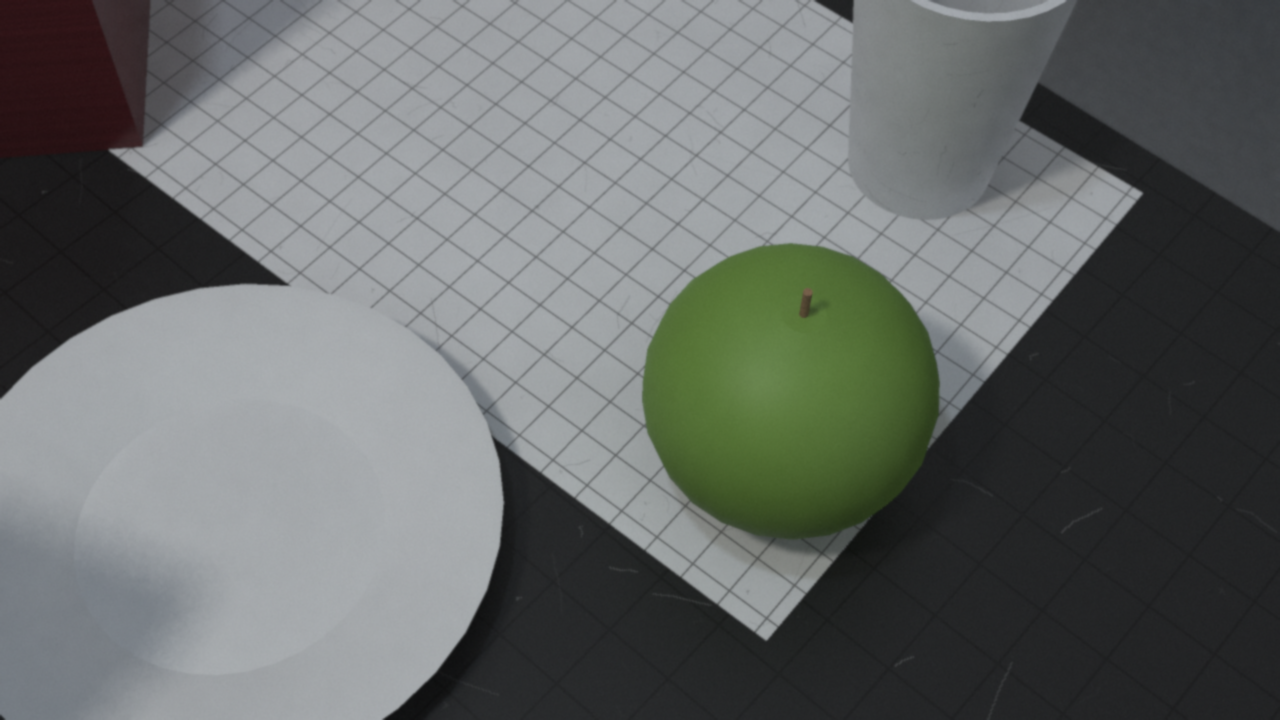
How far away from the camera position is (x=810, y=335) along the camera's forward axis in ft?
1.463

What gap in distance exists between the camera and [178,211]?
561 mm

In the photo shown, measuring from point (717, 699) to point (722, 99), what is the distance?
0.722 feet

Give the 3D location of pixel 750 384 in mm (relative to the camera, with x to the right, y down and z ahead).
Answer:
(29, 6, 444)

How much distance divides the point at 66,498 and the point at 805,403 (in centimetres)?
21.8

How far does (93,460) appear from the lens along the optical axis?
50.2 cm

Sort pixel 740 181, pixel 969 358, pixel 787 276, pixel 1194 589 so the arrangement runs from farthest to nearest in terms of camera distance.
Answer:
pixel 740 181 > pixel 969 358 > pixel 1194 589 > pixel 787 276

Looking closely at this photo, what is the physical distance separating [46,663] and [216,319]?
0.116 meters

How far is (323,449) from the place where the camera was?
508 mm

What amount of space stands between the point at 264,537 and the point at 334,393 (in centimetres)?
5.0

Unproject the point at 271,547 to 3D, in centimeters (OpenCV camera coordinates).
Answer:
(-10.6, 5.4, 49.0)

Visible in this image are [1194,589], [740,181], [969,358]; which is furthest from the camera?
[740,181]

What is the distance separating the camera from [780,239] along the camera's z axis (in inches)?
22.01

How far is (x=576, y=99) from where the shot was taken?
1.936ft

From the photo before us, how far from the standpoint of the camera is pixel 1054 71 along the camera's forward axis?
1.583m

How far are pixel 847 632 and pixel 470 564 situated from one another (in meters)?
0.109

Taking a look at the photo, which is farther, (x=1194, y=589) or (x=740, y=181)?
(x=740, y=181)

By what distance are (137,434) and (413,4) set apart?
7.70 inches

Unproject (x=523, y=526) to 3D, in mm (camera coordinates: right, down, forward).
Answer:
(-34, 49, 500)

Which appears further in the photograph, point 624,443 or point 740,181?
point 740,181

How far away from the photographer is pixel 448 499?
49.1 cm

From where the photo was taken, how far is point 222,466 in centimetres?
50.4
